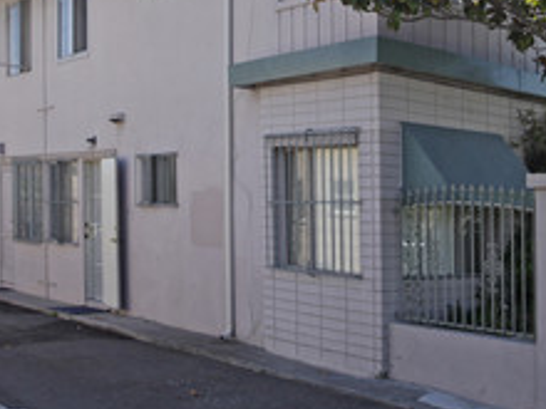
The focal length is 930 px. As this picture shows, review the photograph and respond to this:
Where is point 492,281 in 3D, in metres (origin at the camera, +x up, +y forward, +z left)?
(-0.70, 8.37, -1.99)

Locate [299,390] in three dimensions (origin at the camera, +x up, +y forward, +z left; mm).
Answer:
(-1779, 9320, -284)

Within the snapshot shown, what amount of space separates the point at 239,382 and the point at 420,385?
1.91 metres

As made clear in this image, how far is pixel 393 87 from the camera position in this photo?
9.27 meters

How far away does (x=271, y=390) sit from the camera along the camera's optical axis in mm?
9379

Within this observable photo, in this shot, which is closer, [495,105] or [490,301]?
[490,301]

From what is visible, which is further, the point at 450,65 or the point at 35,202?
the point at 35,202

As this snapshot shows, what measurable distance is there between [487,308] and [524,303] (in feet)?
1.92

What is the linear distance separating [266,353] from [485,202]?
375 cm

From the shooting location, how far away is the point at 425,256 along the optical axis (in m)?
9.28

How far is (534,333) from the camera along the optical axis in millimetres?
7891

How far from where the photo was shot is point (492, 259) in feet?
27.6

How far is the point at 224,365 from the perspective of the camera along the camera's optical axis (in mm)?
10712

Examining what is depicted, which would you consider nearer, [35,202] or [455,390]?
[455,390]

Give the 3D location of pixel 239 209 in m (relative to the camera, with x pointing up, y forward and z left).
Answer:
(-0.04, 11.67, 0.38)

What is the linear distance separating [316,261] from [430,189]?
72.1 inches

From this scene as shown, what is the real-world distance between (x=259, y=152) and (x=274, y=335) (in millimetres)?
2123

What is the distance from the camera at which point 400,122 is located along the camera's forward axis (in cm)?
935

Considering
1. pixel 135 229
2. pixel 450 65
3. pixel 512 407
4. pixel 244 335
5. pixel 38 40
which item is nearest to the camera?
pixel 512 407

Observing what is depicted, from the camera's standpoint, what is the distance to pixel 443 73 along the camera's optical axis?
377 inches

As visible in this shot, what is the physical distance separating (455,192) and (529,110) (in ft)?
10.4

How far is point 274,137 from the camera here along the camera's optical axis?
10754 millimetres

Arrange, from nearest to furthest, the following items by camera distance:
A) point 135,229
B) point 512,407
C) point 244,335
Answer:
point 512,407, point 244,335, point 135,229
